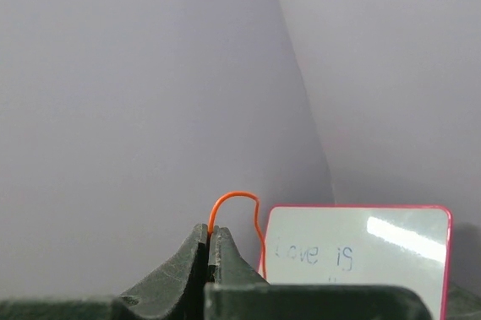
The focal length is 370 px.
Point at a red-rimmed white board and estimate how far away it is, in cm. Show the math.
Position in the image: (348, 245)
Edge pixels: (265, 258), (448, 273)
Size in the image = sqrt((448 - 265)**2 + (273 - 258)**2) = 184 px
Physical size ~ 39.4 cm
Distance from the camera = focal length * physical size / size in the image = 370 * 39.4 / 184 = 79.2 cm
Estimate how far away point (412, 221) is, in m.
0.671
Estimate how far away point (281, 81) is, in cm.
89.0
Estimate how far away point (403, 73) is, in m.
0.642
